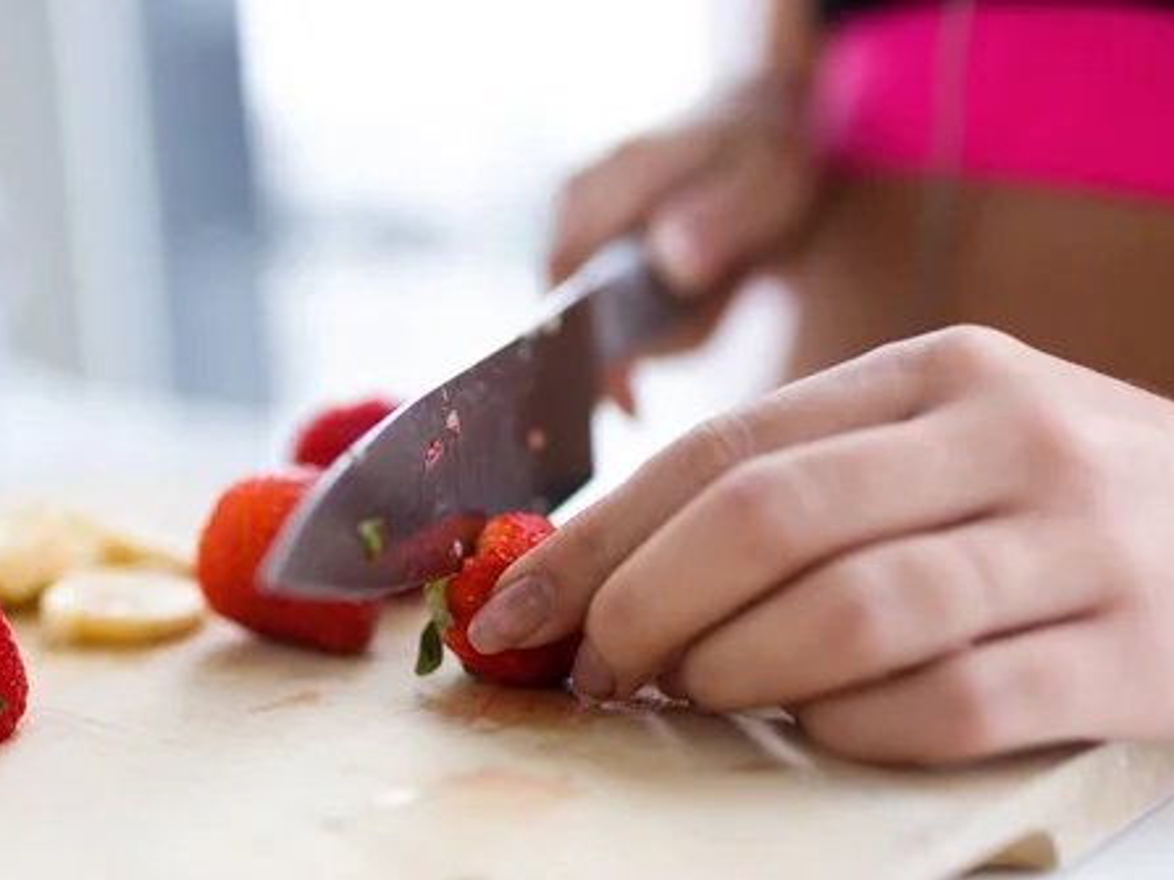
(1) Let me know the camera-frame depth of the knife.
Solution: About 59.9 centimetres.
